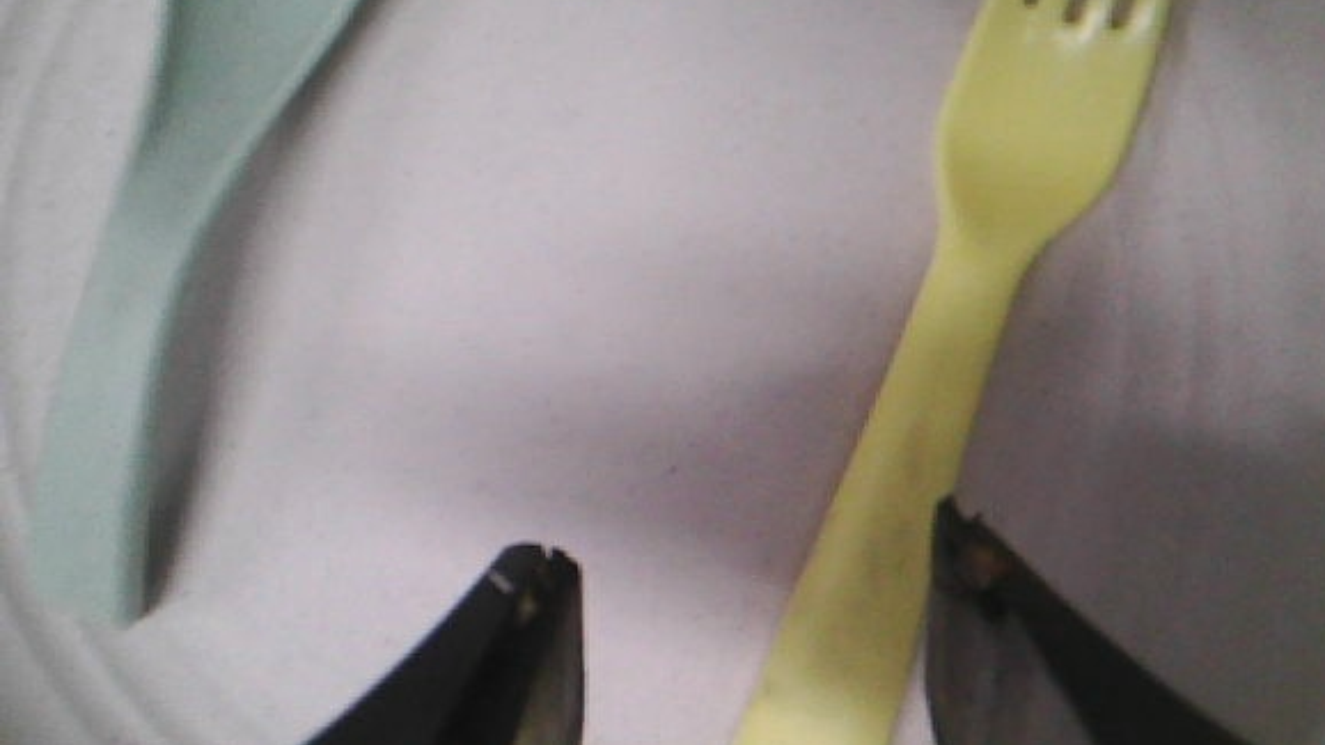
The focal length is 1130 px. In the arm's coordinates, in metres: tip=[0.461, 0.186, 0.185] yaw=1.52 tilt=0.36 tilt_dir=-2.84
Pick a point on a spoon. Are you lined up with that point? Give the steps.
Spoon: pixel (186, 223)
Going straight down, the gripper lands at: (799, 508)
Gap right in the picture ≈ -0.088 m
Gap up in the picture ≈ 0.046 m
Picture right, in the arm's axes = (cos(yaw), sin(yaw)) = (cos(1.52), sin(1.52)) = (0.051, 0.999)
Picture up, in the arm's axes = (-sin(yaw), cos(yaw)) = (-0.999, 0.051)
Move = gap right × picture right + gap up × picture up = -0.088 × (0.051, 0.999) + 0.046 × (-0.999, 0.051) = (-0.050, -0.086) m
Goal = tip + move = (0.461, 0.186) + (-0.050, -0.086) = (0.411, 0.100) m
Length of the move = √((-0.050)² + (-0.086)²) = 0.099 m
Lined up (within 0.02 m)? 0.099 ≥ 0.02, so no
